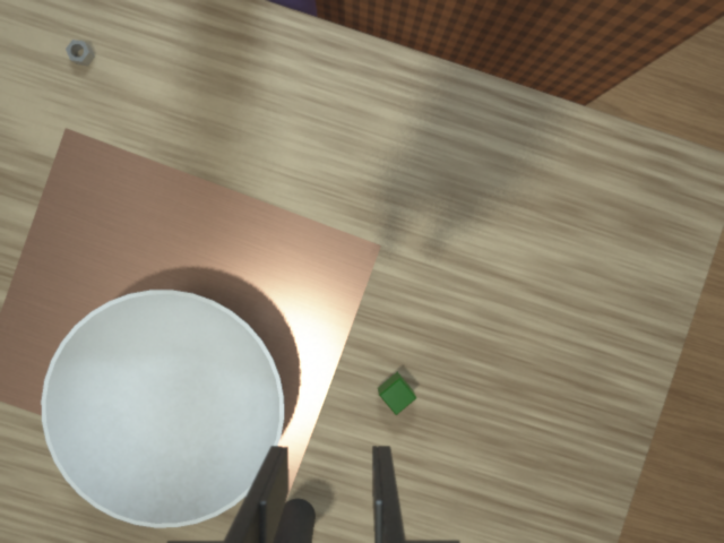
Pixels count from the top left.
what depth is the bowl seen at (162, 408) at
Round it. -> Approx. 14 inches.
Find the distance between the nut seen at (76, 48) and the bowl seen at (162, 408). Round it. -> Approx. 12 inches.
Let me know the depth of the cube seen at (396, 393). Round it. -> Approx. 14 inches.
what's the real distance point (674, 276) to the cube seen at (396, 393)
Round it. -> Approx. 10 inches.
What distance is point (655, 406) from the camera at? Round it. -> Approx. 15 inches.
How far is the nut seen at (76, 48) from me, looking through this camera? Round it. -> Approx. 14 inches.
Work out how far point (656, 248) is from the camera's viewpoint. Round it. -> Approx. 15 inches.
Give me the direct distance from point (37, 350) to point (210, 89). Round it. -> Approx. 10 inches.
